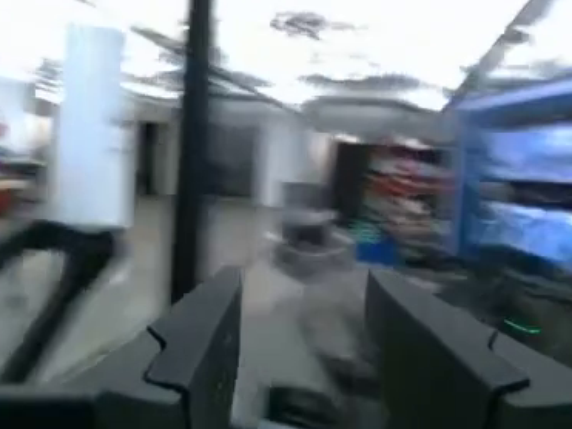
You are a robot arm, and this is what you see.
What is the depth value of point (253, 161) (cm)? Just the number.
518.9

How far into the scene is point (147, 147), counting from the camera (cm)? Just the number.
485.0

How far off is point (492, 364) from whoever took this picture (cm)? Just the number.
6.7

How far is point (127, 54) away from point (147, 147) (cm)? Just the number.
129.4

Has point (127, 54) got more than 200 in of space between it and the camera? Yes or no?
No

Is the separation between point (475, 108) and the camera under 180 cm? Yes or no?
Yes

